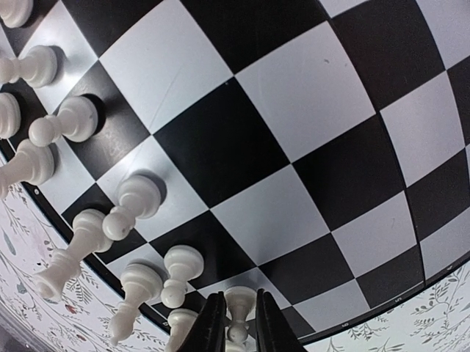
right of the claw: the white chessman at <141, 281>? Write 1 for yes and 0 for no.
0
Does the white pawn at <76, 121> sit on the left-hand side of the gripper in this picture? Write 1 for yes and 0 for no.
1
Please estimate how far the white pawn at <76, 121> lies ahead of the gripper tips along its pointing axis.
About 0.5 cm.
